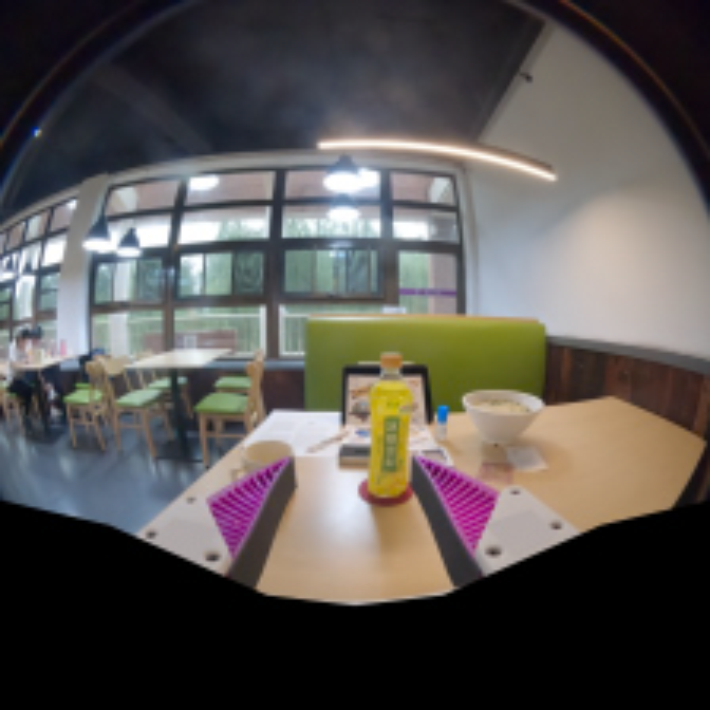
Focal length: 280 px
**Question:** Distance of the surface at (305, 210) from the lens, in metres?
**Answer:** 2.940

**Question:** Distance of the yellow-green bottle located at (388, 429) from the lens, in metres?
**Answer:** 0.345

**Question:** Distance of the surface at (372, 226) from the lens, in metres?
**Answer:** 3.046

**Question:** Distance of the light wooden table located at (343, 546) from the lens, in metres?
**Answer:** 0.282

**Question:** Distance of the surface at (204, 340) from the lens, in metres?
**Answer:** 3.049

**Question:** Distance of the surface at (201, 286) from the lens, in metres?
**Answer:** 2.938

